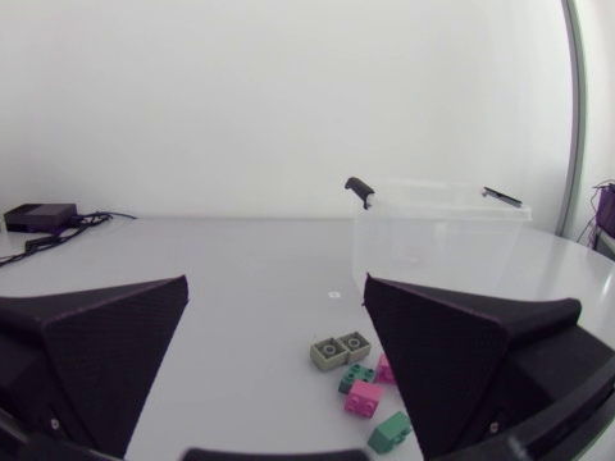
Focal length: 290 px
[request] How far is the surface at (121, 59) from where the picture was taken? Round it.
[reply] Roughly 56cm from the viewpoint.
[request] Which lies at a shorter distance from the camera: the surface at (46, 137) or the container @ (441, 224)?
[reply] That would be the container @ (441, 224).
[request] Tell me the distance from the viewpoint to the bricks @ (358, 377). Round it.
[reply] About 28cm.
[request] Depth estimate for the surface at (199, 334), please. Round it.
[reply] About 34cm.
[request] I need to know: is the surface at (378, 302) nearer the camera than the surface at (142, 92) is? (Y/N)
[reply] Y.
